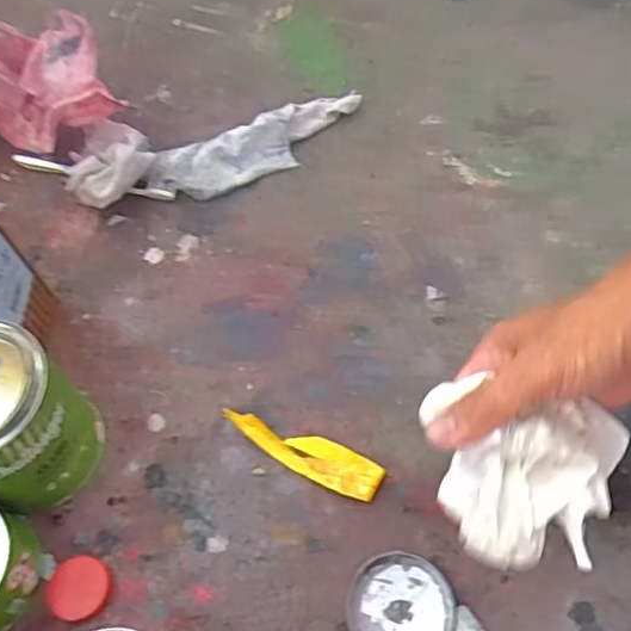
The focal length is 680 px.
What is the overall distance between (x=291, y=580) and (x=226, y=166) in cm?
42.1

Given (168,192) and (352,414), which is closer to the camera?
(352,414)

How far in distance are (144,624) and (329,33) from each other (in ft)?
2.226

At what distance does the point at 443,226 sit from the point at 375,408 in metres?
0.204

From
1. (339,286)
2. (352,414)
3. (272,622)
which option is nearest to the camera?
(272,622)

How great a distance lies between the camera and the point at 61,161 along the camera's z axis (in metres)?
0.748

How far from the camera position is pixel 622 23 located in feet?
2.581

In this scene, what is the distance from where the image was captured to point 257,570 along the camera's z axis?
522 mm

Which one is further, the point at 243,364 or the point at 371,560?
the point at 243,364

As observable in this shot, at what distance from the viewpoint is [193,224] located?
69.9 cm

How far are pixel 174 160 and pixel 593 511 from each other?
0.535m

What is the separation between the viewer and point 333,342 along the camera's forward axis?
614mm

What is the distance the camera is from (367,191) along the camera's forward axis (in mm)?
700

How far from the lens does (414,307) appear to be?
62.3cm

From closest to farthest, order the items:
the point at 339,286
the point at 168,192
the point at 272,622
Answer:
the point at 272,622 → the point at 339,286 → the point at 168,192

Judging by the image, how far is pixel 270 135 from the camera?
0.724 m

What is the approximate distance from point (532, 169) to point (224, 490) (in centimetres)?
43.8

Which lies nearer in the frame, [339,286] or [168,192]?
[339,286]

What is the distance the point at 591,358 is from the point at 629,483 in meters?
0.196

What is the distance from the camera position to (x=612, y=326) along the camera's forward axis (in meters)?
0.336

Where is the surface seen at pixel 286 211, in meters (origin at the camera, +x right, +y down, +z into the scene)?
(-0.029, -0.107, 0.695)

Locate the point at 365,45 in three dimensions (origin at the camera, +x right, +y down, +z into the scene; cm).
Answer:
(6.0, -32.2, 80.5)

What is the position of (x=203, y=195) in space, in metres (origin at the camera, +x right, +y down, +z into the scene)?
(-0.118, -0.127, 0.710)
